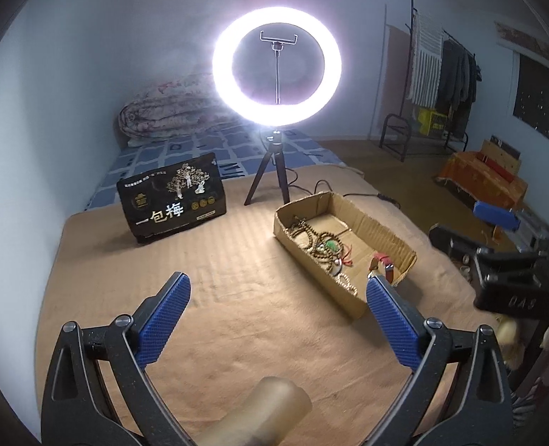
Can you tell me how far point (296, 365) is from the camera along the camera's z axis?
0.27 metres

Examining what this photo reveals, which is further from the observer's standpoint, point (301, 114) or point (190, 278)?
point (301, 114)

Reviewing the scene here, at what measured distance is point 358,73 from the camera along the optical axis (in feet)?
5.19

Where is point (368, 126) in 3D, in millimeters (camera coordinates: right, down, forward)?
(994, -1010, 1992)

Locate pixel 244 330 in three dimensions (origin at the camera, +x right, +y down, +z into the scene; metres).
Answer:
(-0.046, 0.168, 0.309)

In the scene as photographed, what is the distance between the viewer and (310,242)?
1.433 feet

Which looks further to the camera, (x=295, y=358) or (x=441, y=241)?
(x=295, y=358)

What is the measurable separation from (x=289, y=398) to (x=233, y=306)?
0.18 meters

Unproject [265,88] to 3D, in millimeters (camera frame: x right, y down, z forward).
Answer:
(-18, -269, 377)

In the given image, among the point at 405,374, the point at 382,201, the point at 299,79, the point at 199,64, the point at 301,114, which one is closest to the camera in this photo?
the point at 405,374

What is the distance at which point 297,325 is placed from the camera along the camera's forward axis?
31.8cm

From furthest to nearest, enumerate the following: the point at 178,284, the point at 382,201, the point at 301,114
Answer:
the point at 382,201 → the point at 301,114 → the point at 178,284

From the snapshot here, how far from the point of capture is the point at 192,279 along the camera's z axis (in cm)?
37.7

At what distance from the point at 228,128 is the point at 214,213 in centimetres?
79.8

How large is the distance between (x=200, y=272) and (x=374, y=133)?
232.8 centimetres

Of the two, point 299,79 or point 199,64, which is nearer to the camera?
point 299,79

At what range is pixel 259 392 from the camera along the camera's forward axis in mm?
233

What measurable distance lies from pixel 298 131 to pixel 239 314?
103.9cm

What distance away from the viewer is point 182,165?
16.64 inches

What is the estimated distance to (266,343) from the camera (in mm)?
294

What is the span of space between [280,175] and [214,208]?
6.83 inches

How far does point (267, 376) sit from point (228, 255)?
0.25 metres

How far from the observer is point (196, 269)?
0.40 m
